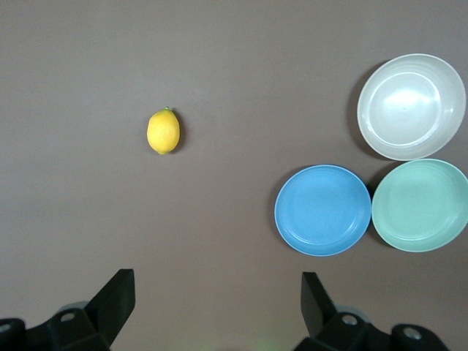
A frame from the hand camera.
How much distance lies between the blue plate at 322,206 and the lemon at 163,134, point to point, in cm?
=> 36
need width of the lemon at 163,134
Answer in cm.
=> 7
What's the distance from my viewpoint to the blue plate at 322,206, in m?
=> 0.60
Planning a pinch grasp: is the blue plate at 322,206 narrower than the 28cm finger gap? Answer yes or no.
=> Yes
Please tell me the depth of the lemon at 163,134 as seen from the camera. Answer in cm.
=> 54
